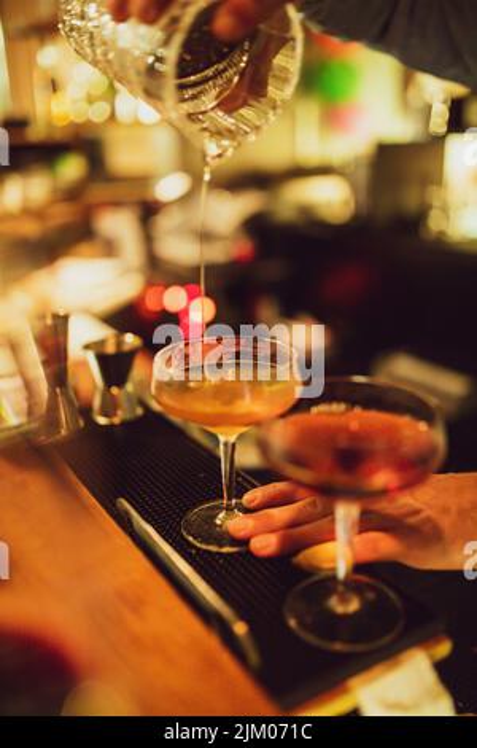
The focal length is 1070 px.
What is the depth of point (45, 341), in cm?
86.3
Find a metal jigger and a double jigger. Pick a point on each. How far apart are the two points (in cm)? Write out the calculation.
Metal jigger: at (58, 382), depth ~ 85.0 cm
Double jigger: at (115, 379), depth ~ 84.6 cm
Gap in the image plane ~ 4.6 cm
Depth gap = 85.0 - 84.6 = 0.4 cm
Straight-line distance = sqrt(gap in the image plane**2 + depth gap**2) = sqrt(4.6**2 + 0.4**2) = 4.6 cm
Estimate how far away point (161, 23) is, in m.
0.639
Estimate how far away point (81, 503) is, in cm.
71.5
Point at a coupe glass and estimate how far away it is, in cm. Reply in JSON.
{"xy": [353, 476], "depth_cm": 58.3}
